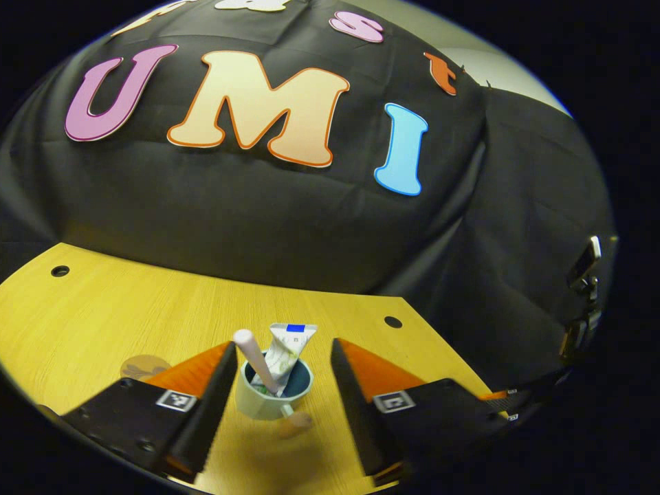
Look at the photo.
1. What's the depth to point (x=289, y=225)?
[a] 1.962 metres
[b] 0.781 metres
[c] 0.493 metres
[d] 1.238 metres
[c] 0.493 metres
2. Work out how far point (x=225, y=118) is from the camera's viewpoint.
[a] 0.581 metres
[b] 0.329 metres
[b] 0.329 metres
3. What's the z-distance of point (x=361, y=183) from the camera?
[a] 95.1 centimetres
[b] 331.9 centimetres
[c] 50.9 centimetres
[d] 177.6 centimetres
[c] 50.9 centimetres
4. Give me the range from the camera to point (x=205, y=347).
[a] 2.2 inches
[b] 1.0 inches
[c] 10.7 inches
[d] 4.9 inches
[c] 10.7 inches
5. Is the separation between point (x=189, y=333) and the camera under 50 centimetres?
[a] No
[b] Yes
[b] Yes
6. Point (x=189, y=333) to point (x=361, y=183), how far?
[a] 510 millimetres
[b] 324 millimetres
[a] 510 millimetres
